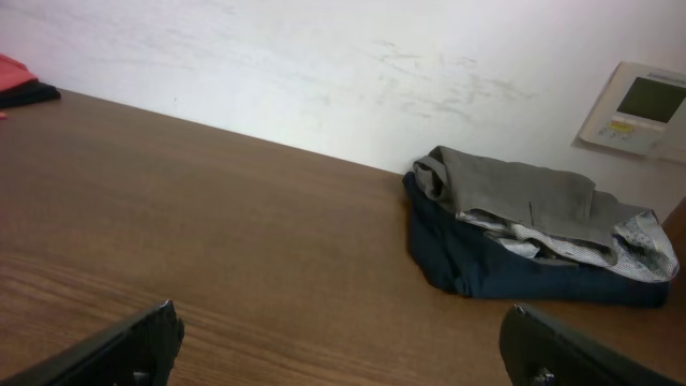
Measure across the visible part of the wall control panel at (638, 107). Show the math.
Actual size: about 13.0 cm
Endpoints: (628, 151), (648, 66)
Size in pixels = sqrt((648 - 628)^2 + (151 - 66)^2) = 87 px
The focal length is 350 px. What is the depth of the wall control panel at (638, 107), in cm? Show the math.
Depth = focal length * actual size / size in pixels = 350 * 13.0 / 87 = 52.3 cm
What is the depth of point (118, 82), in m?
0.615
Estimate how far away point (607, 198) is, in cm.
45.8
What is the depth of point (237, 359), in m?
0.261
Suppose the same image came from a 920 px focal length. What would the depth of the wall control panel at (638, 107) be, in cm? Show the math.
Depth = focal length * actual size / size in pixels = 920 * 13.0 / 87 = 137.5 cm
